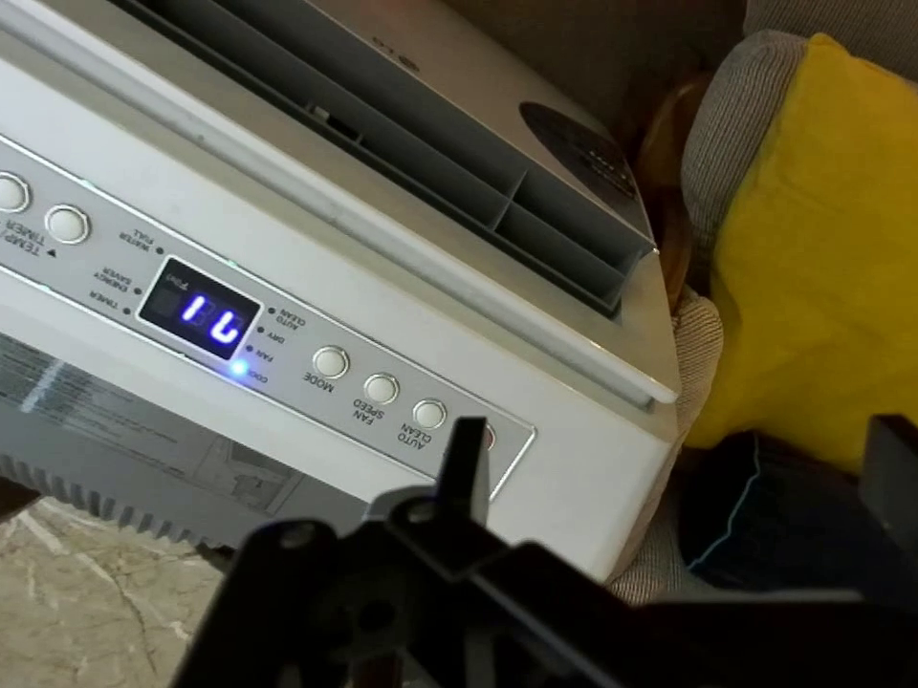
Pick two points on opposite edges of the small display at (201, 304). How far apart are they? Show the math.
Real size ≈ 2.9 cm
Edges: (184, 339), (215, 280)
Size in the image = sqrt((215 - 184)^2 + (339 - 280)^2) = 67 px
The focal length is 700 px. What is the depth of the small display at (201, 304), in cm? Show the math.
Distance = focal length * real size / size in the image = 700 * 2.9 / 67 = 30.3 cm
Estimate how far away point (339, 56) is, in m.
0.353
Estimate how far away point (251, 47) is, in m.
0.335
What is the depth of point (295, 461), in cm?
32.7
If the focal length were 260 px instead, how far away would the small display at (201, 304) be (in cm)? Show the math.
Distance = focal length * real size / size in the image = 260 * 2.9 / 67 = 11.3 cm
